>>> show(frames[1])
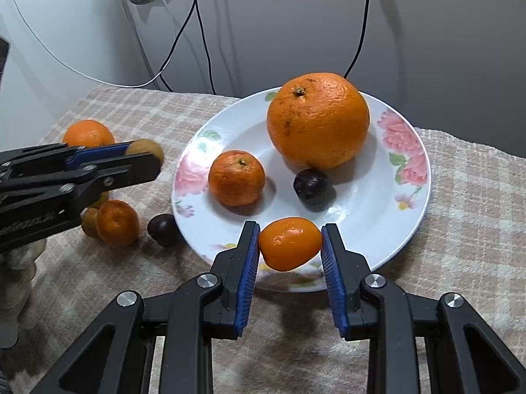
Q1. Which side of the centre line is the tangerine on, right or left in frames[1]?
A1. Left

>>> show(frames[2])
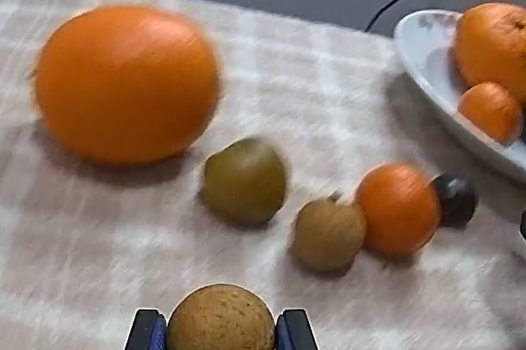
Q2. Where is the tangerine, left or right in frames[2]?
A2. Left

